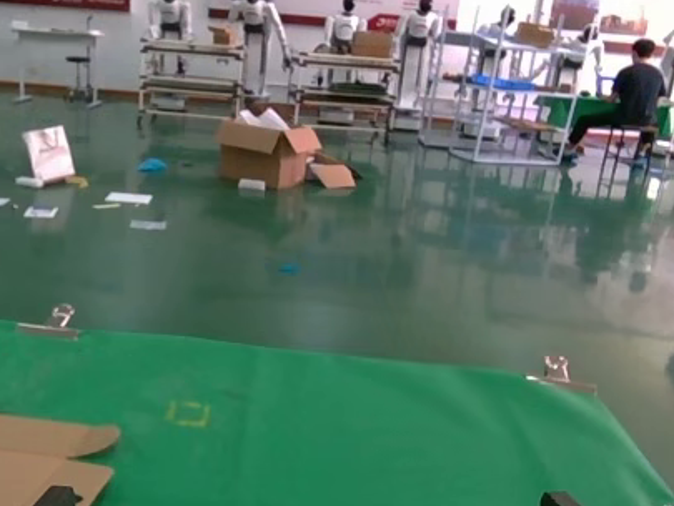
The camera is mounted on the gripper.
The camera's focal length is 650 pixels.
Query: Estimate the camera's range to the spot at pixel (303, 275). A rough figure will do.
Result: Roughly 319 cm from the viewpoint.
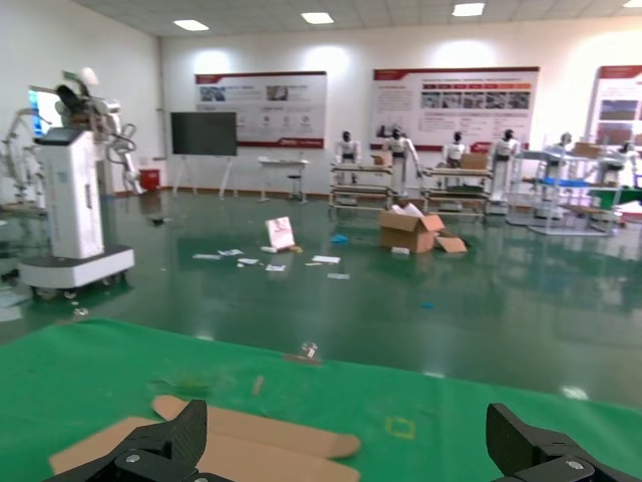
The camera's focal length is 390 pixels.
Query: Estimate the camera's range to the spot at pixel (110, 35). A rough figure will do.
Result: Roughly 649 cm from the viewpoint.
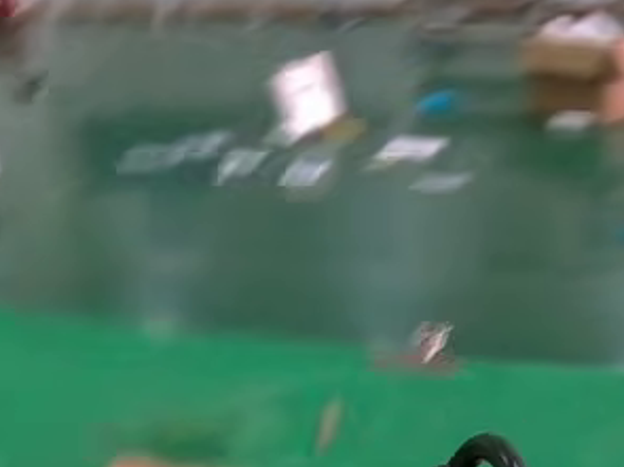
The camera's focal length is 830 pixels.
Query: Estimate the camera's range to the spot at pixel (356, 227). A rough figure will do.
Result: Roughly 320 cm from the viewpoint.
